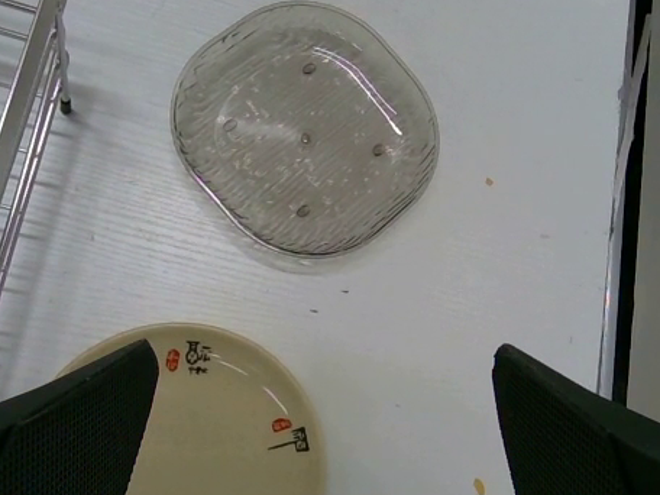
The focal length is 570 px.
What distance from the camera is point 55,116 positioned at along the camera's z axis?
32.3cm

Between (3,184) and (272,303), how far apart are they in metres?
0.154

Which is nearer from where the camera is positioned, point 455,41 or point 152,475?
point 152,475

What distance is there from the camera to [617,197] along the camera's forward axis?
1.297 feet

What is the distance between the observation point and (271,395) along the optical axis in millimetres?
307

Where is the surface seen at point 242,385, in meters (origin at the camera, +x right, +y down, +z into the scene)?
(-0.048, 0.076, 0.307)

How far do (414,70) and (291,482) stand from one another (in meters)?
0.266

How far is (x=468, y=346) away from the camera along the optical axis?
0.344 m

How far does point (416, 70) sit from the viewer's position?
1.239 ft

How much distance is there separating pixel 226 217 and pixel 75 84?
11.2cm

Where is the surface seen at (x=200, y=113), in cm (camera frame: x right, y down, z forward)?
(-7.4, -7.6, 33.2)

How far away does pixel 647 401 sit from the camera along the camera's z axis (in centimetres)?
37.3

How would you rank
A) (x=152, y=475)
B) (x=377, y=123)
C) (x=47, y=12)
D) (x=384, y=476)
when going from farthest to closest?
1. (x=377, y=123)
2. (x=384, y=476)
3. (x=152, y=475)
4. (x=47, y=12)

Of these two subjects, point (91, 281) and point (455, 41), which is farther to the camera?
point (455, 41)

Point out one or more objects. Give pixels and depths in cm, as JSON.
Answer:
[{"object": "cream plate", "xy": [210, 474], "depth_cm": 29.5}]

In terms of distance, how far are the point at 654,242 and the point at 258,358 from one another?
295 mm

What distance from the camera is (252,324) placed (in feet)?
1.051

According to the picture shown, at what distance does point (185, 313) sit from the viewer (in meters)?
0.315
